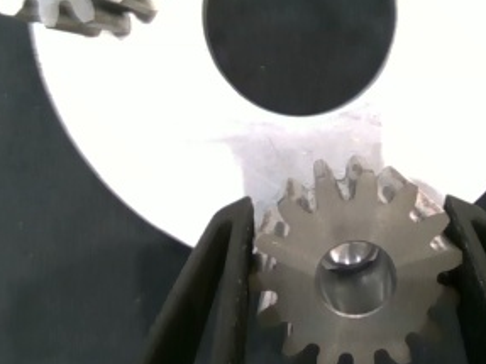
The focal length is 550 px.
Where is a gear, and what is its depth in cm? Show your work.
Pixel: (331, 224)
Endpoints: (308, 344), (396, 173)
Size in pixels = √((396 − 308)² + (344 − 173)²) = 192 px
Actual size ≈ 3.8 cm
Depth = focal length × actual size / size in pixels = 550 × 3.8 / 192 = 10.9 cm
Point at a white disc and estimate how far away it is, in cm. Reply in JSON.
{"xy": [188, 149], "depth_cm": 14.6}
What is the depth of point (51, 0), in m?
0.111
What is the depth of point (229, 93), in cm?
14.2
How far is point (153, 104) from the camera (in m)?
0.143
